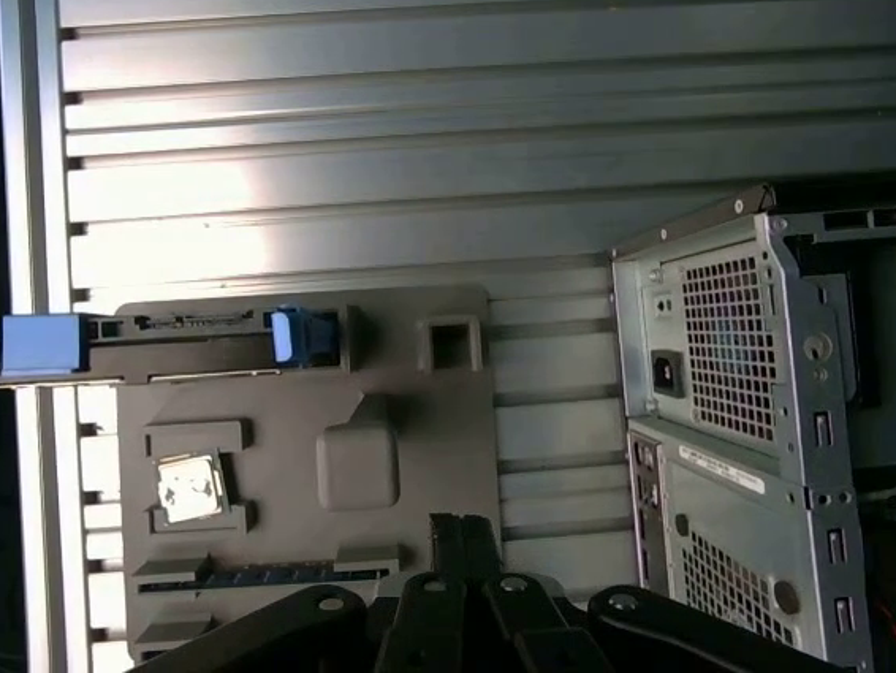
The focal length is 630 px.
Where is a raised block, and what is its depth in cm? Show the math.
Position in the image: (358, 467)
Edges: (317, 456), (397, 451)
Size in the image = sqrt((397 - 317)^2 + (456 - 451)^2) = 80 px
True size ≈ 2.9 cm
Depth = focal length * true size / size in the image = 630 * 2.9 / 80 = 22.8 cm
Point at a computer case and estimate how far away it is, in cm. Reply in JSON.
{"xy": [743, 372], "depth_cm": 26.1}
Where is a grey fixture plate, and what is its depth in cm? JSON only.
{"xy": [276, 406], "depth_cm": 36.3}
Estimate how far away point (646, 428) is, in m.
0.338
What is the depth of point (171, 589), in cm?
33.4
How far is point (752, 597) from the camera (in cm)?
24.0
